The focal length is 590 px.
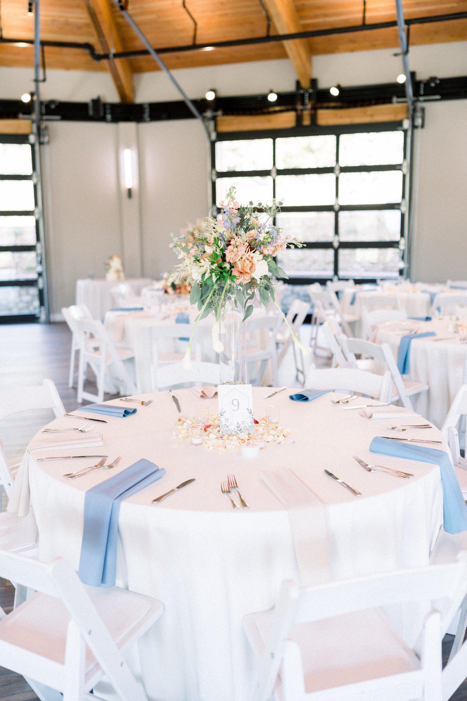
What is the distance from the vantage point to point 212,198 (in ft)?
36.3

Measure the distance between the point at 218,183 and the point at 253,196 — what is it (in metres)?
0.73

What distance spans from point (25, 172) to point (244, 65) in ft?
14.6

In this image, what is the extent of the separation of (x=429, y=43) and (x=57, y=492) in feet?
32.7

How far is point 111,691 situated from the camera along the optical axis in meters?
1.89

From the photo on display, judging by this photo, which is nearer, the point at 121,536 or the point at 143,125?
the point at 121,536

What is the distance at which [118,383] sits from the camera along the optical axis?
5.91 m

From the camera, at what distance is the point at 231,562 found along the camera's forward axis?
5.56 ft

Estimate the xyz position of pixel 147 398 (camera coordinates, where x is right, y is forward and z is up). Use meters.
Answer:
(-0.41, 2.81, -0.23)

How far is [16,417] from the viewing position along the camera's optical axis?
5523mm

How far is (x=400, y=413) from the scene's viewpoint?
250 cm

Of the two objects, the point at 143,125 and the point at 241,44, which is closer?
the point at 241,44

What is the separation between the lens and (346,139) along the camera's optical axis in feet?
33.7

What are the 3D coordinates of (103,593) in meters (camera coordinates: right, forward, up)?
(-0.40, 1.83, -0.75)

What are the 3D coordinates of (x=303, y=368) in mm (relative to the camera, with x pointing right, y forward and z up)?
(783, 6590, -196)

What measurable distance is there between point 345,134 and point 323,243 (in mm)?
1889

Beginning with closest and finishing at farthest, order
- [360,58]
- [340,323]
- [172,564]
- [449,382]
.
[172,564] < [449,382] < [340,323] < [360,58]

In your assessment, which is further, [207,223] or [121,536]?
[207,223]

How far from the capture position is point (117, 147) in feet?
37.1

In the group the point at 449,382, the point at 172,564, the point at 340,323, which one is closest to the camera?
the point at 172,564

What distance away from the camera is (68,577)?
1.29 metres

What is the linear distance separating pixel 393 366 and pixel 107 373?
325 centimetres

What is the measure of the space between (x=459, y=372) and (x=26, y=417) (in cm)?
382
